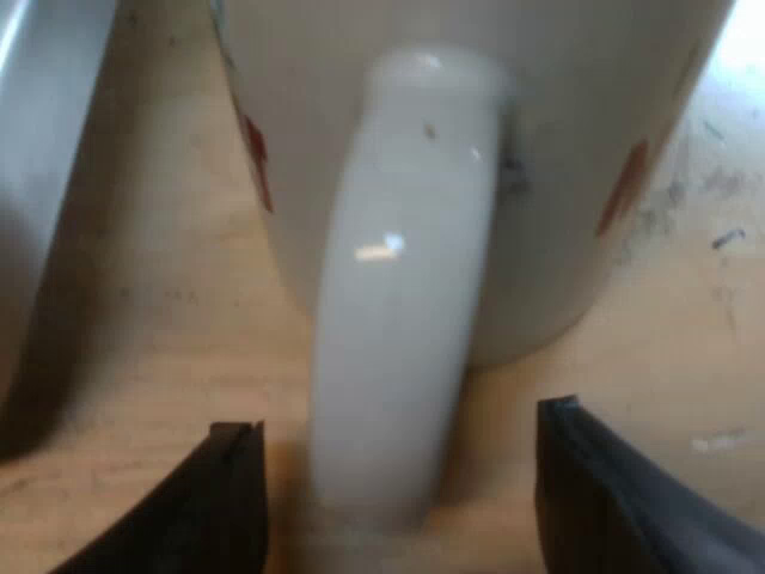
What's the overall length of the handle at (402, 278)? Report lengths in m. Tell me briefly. close to 0.055 m
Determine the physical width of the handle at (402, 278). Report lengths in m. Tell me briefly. Roughly 0.016 m.
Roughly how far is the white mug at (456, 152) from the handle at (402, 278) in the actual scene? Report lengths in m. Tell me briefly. About 0.016 m apart.
